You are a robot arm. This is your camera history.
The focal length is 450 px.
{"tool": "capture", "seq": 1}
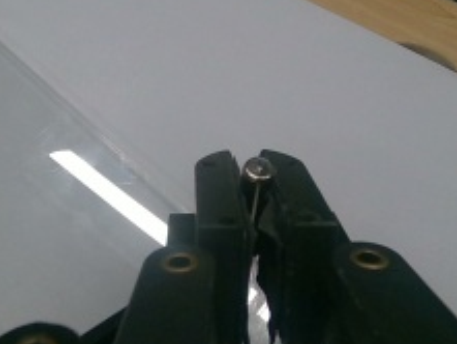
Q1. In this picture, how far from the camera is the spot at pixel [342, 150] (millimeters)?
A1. 184

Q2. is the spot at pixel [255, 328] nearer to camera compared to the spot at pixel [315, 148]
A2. yes

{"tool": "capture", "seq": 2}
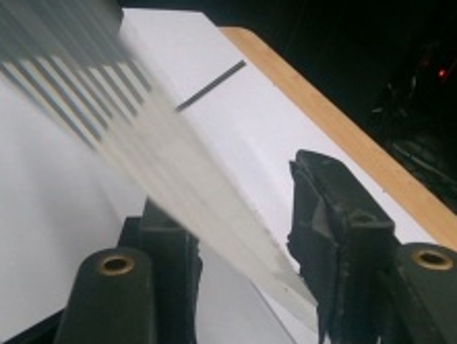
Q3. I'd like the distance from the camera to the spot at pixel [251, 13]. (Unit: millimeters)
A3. 1393

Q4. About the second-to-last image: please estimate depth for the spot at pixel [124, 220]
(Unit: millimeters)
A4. 154

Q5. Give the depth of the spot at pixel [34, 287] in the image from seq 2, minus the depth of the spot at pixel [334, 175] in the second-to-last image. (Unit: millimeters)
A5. 96

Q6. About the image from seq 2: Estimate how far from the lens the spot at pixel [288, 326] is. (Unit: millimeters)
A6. 314

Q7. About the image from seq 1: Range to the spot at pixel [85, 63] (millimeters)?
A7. 198

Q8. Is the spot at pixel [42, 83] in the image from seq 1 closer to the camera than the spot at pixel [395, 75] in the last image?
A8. yes

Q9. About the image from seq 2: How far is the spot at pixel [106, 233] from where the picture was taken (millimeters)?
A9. 320

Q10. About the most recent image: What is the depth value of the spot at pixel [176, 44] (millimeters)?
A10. 574

